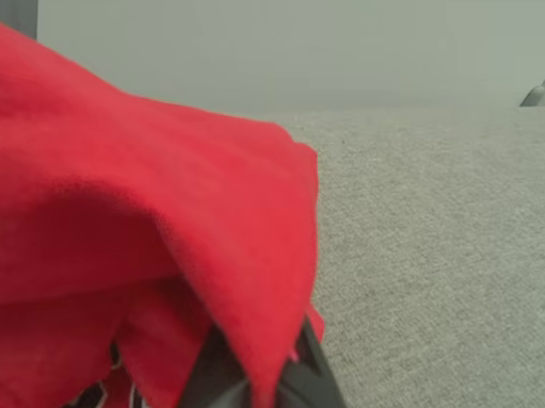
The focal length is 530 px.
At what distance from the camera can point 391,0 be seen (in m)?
0.707

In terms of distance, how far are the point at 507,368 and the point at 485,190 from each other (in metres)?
0.141

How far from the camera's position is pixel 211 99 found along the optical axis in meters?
0.654

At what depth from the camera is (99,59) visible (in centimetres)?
54.0

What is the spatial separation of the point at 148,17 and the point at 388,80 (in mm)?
403

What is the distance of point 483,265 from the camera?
0.261 meters

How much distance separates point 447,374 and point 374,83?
0.655m

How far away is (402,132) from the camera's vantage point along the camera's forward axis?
1.201 feet

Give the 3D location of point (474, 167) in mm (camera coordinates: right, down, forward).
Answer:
(129, -22, 347)

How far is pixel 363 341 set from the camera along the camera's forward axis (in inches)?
7.79

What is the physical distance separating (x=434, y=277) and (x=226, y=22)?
17.37 inches

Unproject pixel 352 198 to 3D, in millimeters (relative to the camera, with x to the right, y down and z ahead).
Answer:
(41, -2, 273)

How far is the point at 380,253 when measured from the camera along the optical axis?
0.800 ft

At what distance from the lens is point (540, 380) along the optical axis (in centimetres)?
21.1

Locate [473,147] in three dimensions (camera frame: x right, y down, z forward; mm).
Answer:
(138, -38, 375)

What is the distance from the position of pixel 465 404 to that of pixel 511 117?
0.334 meters

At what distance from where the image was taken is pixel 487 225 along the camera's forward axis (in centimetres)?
29.3
